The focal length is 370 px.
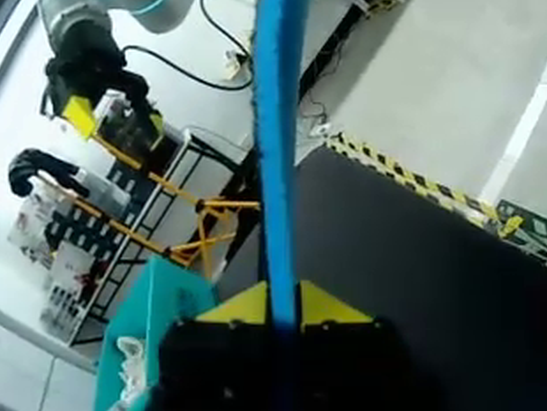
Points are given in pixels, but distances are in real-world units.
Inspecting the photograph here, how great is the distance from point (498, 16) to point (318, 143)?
150.5 centimetres

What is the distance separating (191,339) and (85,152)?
338.8 centimetres

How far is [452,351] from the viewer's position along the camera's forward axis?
0.30 metres

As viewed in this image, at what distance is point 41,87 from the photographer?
272.6 cm

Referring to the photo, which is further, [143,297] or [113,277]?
[113,277]

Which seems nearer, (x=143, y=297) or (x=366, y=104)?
(x=143, y=297)

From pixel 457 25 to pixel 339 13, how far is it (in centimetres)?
154.9

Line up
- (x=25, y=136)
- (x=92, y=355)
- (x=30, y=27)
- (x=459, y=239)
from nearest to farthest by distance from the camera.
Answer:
(x=459, y=239) < (x=30, y=27) < (x=25, y=136) < (x=92, y=355)

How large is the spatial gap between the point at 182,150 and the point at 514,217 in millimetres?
2271

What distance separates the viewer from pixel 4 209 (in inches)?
120.23

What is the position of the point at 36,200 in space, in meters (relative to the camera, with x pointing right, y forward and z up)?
(-2.282, 3.063, -0.027)

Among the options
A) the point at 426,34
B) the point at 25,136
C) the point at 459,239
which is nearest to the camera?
the point at 459,239

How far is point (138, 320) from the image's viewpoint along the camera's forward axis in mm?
831

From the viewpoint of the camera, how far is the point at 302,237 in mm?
641

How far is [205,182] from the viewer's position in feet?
11.01

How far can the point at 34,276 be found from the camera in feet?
11.07

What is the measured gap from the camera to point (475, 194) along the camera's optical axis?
126.9cm

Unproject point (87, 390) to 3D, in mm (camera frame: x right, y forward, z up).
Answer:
(-1761, 2933, -1845)

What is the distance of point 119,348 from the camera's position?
2.680 ft

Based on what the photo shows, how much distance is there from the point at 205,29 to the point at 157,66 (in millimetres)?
510

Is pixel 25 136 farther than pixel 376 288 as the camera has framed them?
Yes

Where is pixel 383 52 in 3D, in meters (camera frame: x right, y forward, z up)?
(0.803, 2.435, 1.092)

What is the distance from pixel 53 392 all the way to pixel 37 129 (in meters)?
2.43
